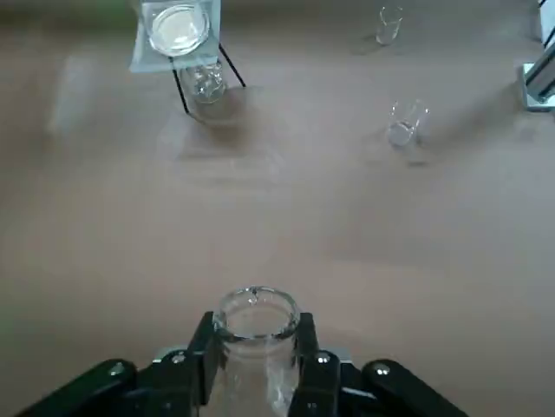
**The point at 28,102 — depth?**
Around 638 mm

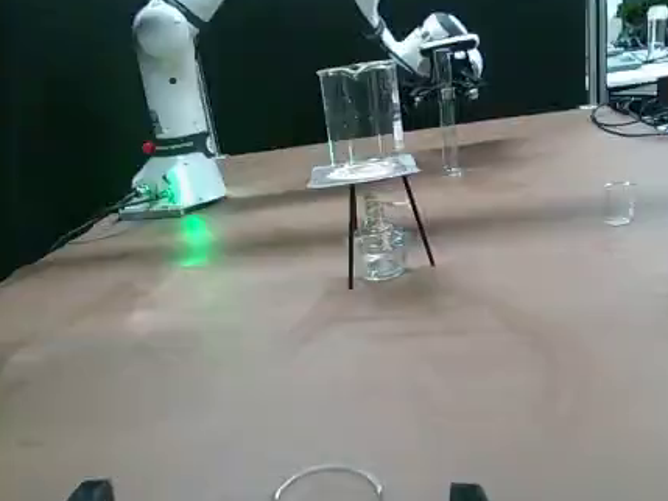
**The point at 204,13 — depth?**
Around 1211 mm

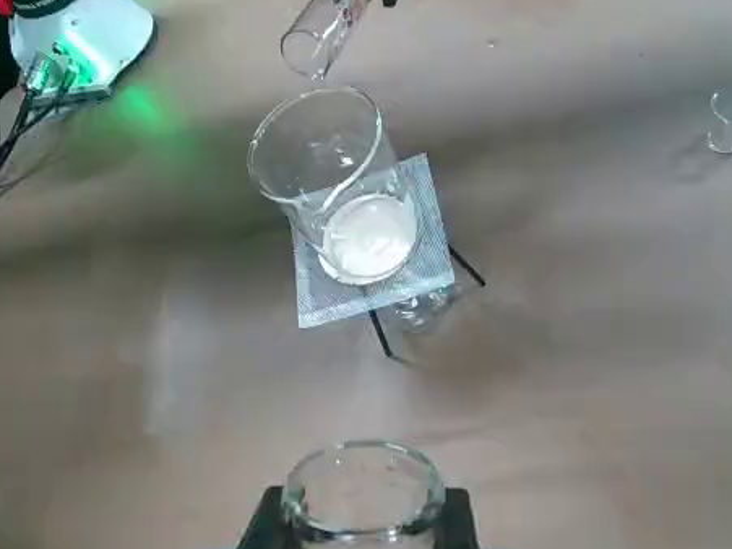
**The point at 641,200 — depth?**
Around 574 mm

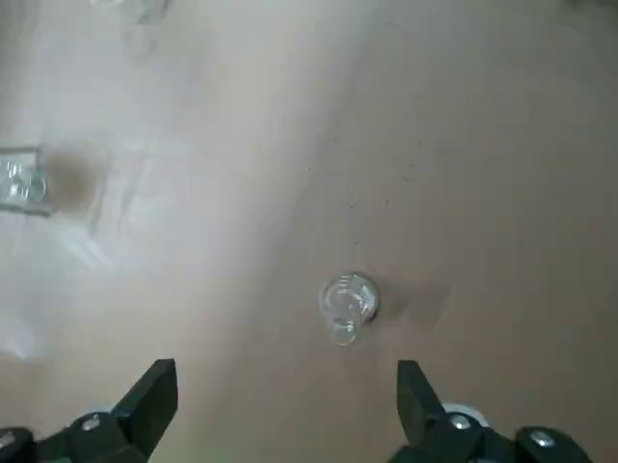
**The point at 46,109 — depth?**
Around 622 mm

